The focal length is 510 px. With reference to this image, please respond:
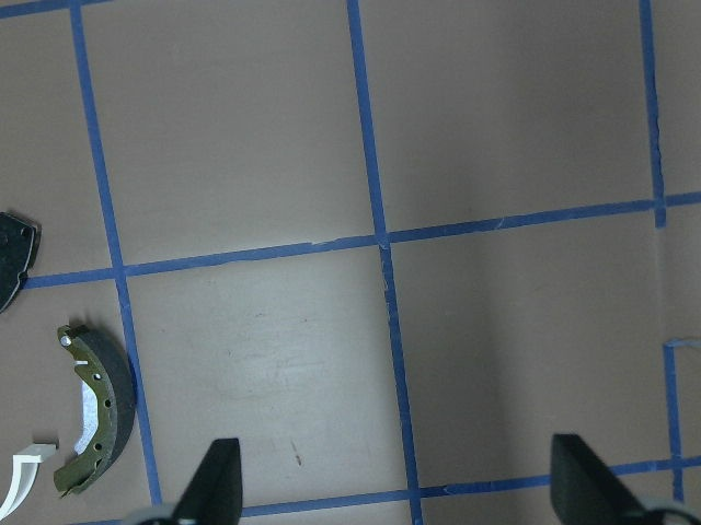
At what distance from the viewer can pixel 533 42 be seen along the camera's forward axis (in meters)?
0.43

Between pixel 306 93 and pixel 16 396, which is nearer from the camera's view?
pixel 306 93

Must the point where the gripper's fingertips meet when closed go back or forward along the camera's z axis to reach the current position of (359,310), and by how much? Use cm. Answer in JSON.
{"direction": "forward", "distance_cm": 29.5}

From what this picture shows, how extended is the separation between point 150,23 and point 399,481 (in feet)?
1.52

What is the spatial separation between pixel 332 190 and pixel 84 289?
241mm

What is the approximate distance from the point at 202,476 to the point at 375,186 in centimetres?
34.8

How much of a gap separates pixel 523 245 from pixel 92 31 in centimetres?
41.8

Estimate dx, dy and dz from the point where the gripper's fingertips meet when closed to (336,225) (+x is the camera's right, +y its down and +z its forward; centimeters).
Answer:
(-2.7, -9.2, 28.8)

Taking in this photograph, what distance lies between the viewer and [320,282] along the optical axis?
45.4 cm

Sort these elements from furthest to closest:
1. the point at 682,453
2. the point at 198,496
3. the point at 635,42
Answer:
the point at 682,453 → the point at 635,42 → the point at 198,496

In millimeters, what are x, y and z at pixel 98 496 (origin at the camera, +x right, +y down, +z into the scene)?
(-241, 219, 478)

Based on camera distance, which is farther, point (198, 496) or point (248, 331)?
point (248, 331)

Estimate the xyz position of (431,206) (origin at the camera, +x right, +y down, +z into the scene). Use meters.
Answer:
(0.068, -0.051, 0.445)

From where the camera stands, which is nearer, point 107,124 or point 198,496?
point 198,496

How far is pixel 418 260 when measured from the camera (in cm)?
45.0

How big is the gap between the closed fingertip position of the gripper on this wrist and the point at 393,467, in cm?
33.5

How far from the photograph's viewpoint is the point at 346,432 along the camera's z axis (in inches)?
18.36

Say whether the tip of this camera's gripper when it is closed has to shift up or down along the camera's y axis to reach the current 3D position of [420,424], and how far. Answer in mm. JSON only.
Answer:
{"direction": "down", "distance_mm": 89}

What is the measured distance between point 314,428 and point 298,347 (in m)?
0.08

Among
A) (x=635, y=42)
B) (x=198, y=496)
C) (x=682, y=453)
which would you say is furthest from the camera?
(x=682, y=453)

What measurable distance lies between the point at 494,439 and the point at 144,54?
462mm

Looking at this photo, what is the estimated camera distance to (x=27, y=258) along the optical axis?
447mm

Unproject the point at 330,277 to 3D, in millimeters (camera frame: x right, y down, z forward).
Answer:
(-21, 11, 453)

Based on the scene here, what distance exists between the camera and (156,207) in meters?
0.45

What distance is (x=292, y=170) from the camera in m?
0.45

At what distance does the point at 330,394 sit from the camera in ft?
1.52

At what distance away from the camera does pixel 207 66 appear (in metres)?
0.44
